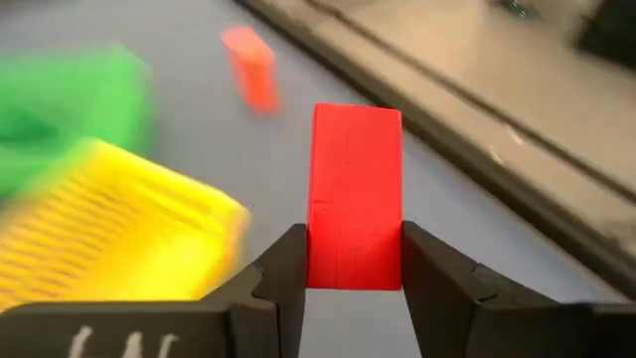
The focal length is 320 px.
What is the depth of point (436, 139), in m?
0.278
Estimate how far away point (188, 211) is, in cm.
21.6
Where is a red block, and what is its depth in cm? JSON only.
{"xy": [356, 149], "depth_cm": 10.4}
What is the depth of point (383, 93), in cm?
30.9
